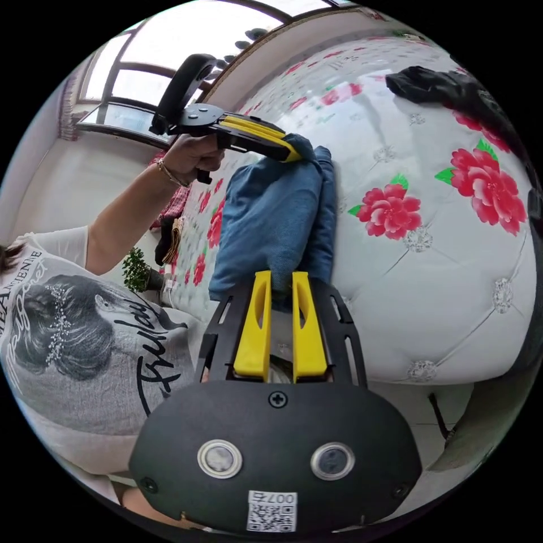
Is it the spot at (202, 272) or the spot at (154, 280) that's closer to the camera? The spot at (202, 272).
What's the distance between the spot at (154, 280) and the spot at (192, 249)? 81.0 centimeters.
Does the spot at (180, 239) appear closer to the camera than the spot at (192, 249) in this picture? No.
Of the spot at (149, 287) and the spot at (182, 267), which lies nearer to the camera? The spot at (182, 267).
